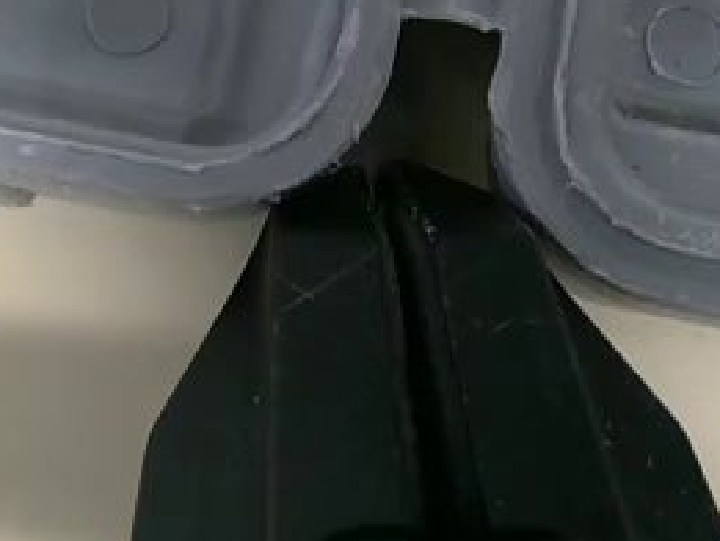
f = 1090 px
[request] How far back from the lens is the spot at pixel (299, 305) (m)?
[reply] 0.073 m
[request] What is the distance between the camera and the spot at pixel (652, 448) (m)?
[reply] 0.067 m
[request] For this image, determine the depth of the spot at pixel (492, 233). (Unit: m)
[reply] 0.083 m
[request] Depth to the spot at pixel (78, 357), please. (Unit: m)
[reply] 0.093 m
